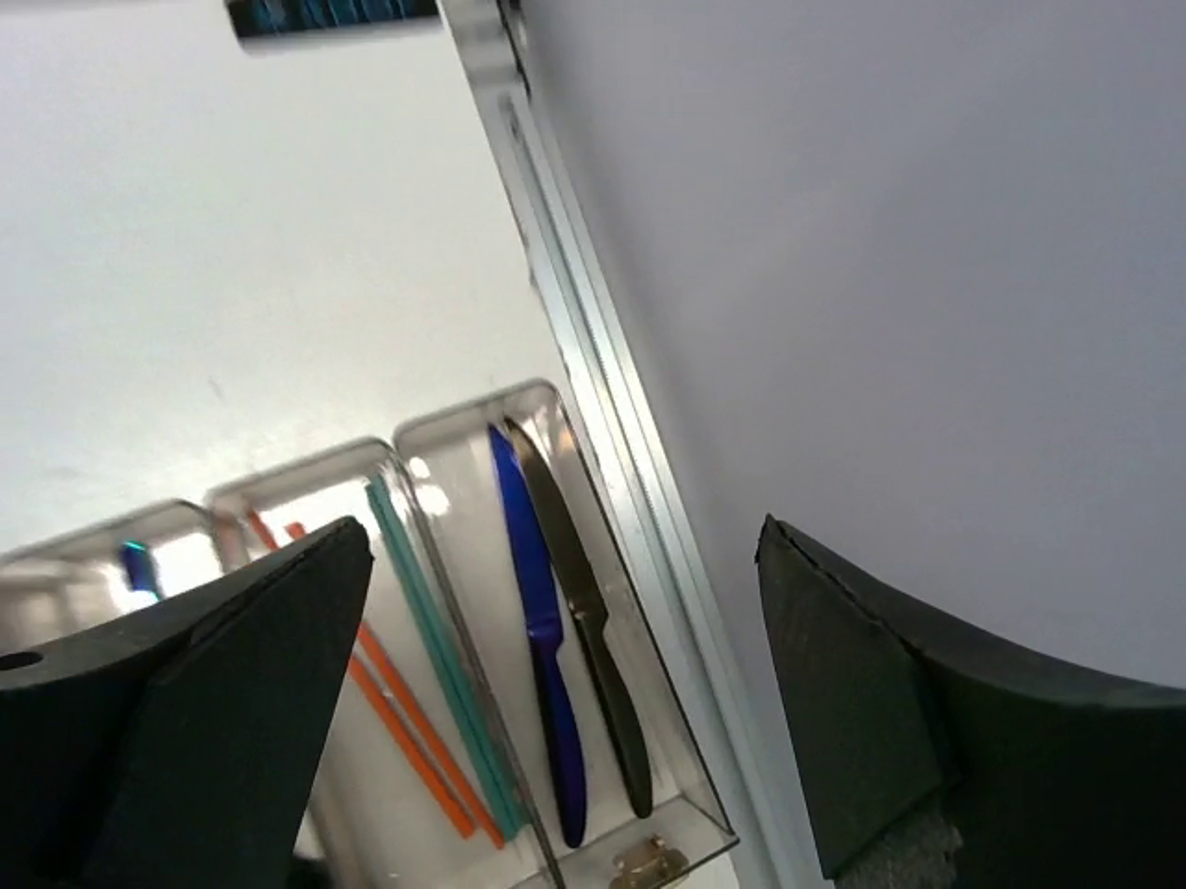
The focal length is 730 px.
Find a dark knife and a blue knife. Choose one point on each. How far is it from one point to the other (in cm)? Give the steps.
Dark knife: pixel (597, 632), depth ≈ 38.2 cm
Blue knife: pixel (542, 613), depth ≈ 37.5 cm
Difference across the image ≈ 3.1 cm
Depth difference = 38.2 − 37.5 = 0.7 cm
Distance = √(difference across the image² + depth difference²) = √(3.1² + 0.7²) = 3.2 cm
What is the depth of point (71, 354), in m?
0.337
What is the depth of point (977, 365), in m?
0.221
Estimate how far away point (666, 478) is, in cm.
41.6
